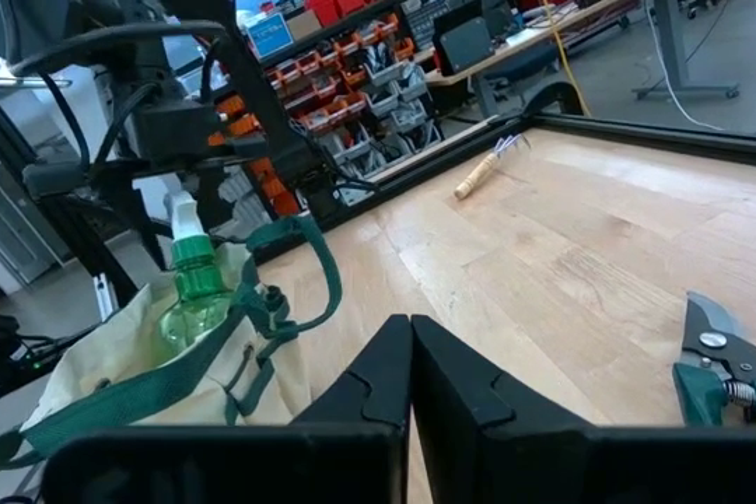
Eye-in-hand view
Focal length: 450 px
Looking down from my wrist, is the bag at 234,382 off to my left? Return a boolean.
true
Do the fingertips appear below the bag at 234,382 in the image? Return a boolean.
false
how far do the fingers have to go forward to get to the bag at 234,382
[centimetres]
10.1
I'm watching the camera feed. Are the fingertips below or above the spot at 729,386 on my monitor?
above
